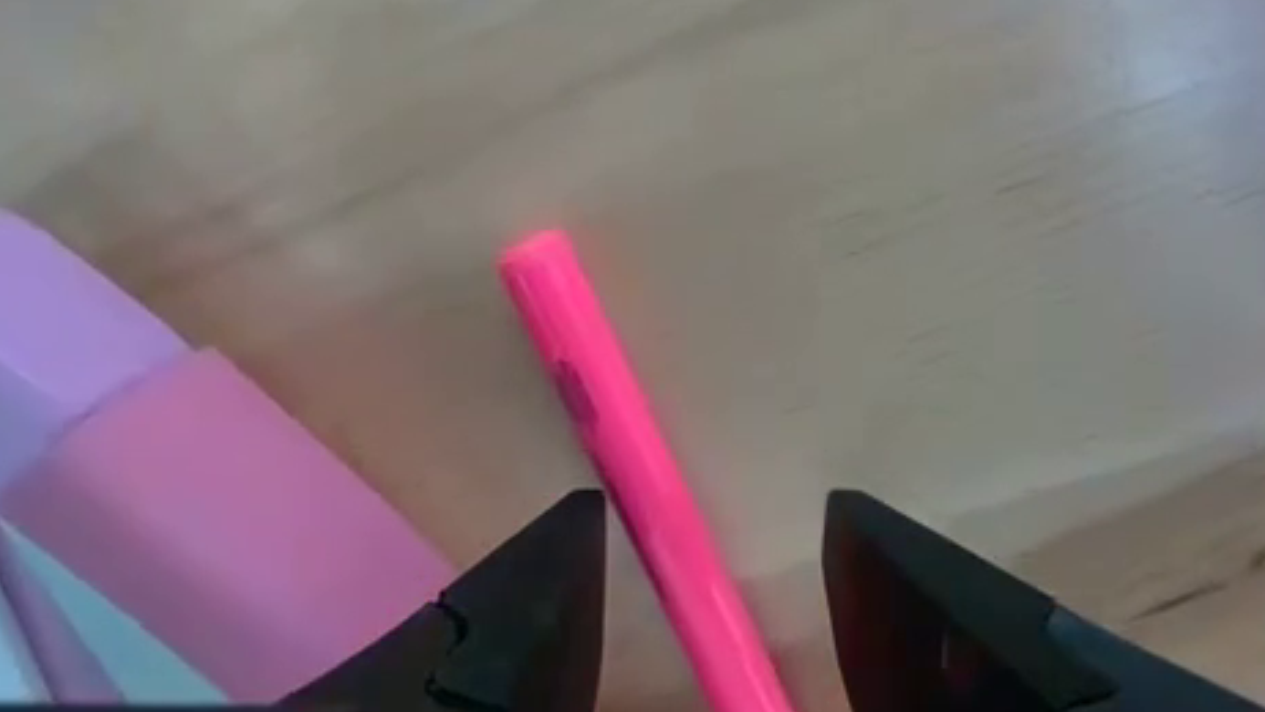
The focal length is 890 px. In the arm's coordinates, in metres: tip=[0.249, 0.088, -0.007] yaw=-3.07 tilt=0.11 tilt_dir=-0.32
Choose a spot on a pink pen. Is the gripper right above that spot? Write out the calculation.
Pink pen: pixel (650, 538)
Going straight down, the gripper lands at: (732, 488)
Offset right in the picture ≈ -0.010 m
Offset up in the picture ≈ -0.005 m
Picture right, in the arm's axes = (cos(yaw), sin(yaw)) = (cos(-3.07), sin(-3.07)) = (-0.997, -0.072)
Picture up, in the arm's axes = (-sin(yaw), cos(yaw)) = (0.072, -0.997)
Move = offset right · picture right + offset up · picture up = -0.010 · (-0.997, -0.072) + (-0.005) · (0.072, -0.997) = (0.010, 0.006) m
Target = tip + move = (0.249, 0.088) + (0.010, 0.006) = (0.259, 0.094) m
Length of the move = √(0.010² + 0.006²) = 0.012 m
Lined up (within 0.02 m)? 0.012 < 0.02, so yes
